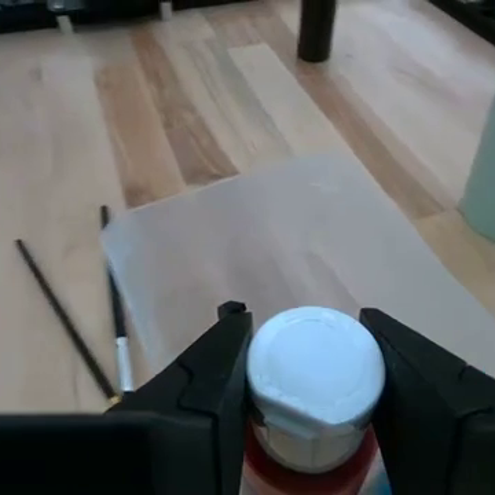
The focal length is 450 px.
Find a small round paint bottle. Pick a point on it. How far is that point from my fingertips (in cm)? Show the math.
Where the fingertips would meet: pixel (308, 326), depth ~ 10.9 cm
Small round paint bottle: pixel (315, 363), depth ~ 8.2 cm
Ahead = object depth - fingertip depth = 8.2 - 10.9 = -2.7 cm
Right of the fingertips ~ -0.1 cm
Down from the fingertips ~ 0.2 cm
Straight-line distance = sqrt(ahead**2 + right**2 + down**2) = sqrt((-2.7)**2 + (-0.1)**2 + 0.2**2) = 2.7 cm
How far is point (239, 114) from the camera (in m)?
0.374
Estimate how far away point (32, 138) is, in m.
0.349
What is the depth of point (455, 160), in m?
0.343
